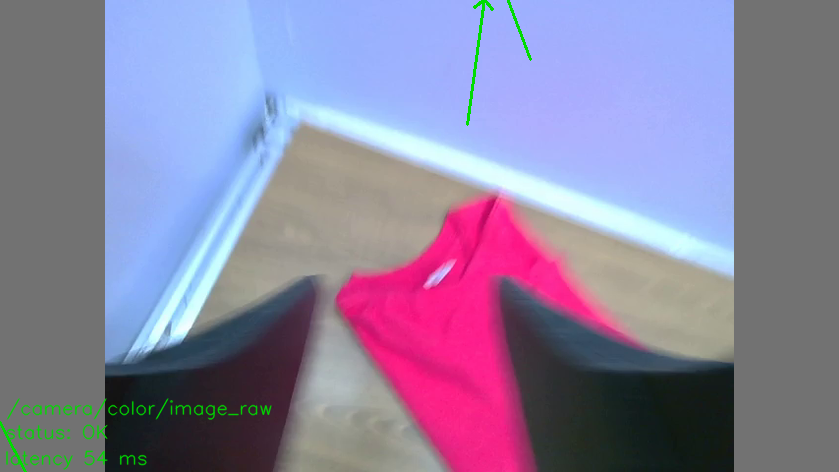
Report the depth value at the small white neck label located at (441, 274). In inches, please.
17.4 inches
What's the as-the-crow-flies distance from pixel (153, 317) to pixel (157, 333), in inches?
0.8 inches
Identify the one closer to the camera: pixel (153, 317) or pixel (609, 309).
Pixel (153, 317)
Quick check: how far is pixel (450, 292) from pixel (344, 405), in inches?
6.3 inches
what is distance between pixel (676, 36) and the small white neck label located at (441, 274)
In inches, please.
12.2 inches
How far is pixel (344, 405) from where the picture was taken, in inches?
14.4 inches
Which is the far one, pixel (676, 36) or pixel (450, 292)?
Pixel (450, 292)
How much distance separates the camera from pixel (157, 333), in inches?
14.4 inches
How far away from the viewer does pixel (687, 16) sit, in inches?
12.0 inches
